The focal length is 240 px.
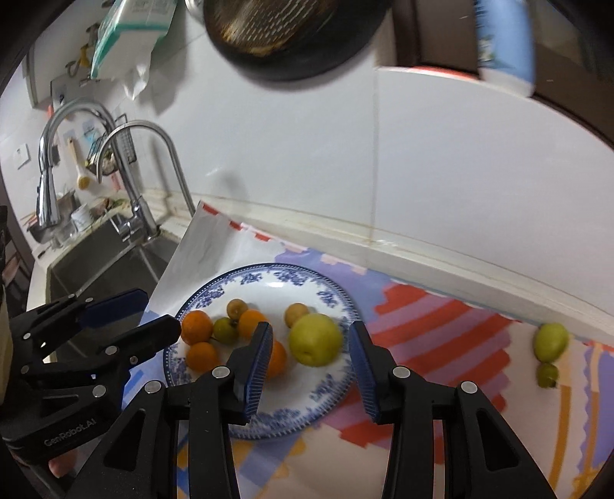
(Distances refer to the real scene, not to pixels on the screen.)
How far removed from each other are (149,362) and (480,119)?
42.3 cm

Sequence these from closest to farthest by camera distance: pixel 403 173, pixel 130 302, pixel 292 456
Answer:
1. pixel 130 302
2. pixel 292 456
3. pixel 403 173

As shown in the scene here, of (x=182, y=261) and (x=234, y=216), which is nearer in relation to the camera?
(x=182, y=261)

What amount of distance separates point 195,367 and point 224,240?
0.196 meters

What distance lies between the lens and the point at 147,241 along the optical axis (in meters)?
0.468

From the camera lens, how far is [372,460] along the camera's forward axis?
0.140 metres

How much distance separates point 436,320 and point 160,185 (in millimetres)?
661

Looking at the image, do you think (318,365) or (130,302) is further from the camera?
(318,365)

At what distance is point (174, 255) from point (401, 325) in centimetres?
30.0

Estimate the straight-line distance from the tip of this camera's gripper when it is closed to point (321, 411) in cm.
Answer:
9.6

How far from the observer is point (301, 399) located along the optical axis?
0.183 metres

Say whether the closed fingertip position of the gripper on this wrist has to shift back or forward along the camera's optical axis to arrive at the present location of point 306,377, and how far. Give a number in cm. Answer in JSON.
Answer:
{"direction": "forward", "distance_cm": 7.2}

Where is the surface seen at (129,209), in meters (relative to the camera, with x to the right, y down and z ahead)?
(-0.632, -0.192, 0.635)

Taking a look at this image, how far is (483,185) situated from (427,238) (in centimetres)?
9.2

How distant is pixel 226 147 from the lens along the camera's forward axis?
314mm

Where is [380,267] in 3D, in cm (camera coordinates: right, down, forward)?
(8.7, 0.4, 28.6)

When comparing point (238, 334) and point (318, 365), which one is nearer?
point (318, 365)

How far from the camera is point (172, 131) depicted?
350 mm

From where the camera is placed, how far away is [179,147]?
370 mm

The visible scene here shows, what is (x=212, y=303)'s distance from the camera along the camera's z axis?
0.278m

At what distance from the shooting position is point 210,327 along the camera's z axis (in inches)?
9.03

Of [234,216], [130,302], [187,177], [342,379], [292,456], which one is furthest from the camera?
[187,177]

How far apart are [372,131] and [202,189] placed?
0.346 meters

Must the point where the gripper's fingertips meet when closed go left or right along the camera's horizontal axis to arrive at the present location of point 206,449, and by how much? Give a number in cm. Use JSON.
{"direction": "left", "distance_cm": 2.8}

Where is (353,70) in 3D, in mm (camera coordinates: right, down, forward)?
(41, -185, 167)

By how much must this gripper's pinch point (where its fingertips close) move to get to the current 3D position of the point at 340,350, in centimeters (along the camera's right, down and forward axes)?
(2.8, 4.6, 8.8)

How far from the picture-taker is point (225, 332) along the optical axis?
22.8cm
